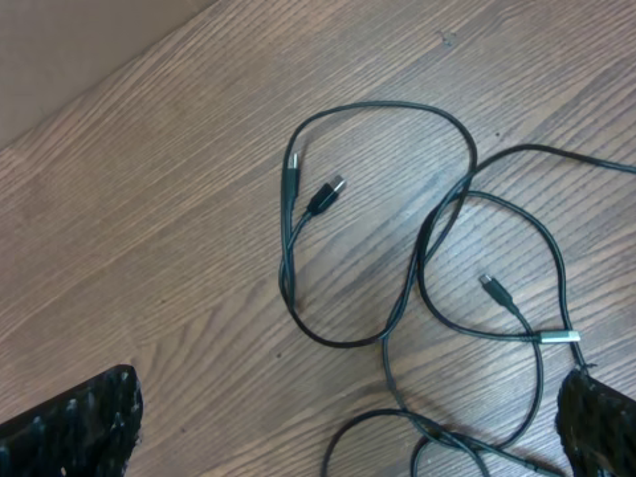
For this image, is the camera closer to pixel (517, 255) or not, when compared with pixel (610, 455)? Format: JSON
Answer: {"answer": false}
How far is pixel (587, 65) from where the picture was taken? (Unit: inches) Format: JSON
Answer: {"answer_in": 13.3}
Distance of pixel (472, 395) from the lens? (Unit: inches) Format: JSON
Answer: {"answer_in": 13.5}
What's the depth to pixel (591, 259)? (Unit: inches) Format: JSON
Answer: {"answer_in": 12.9}
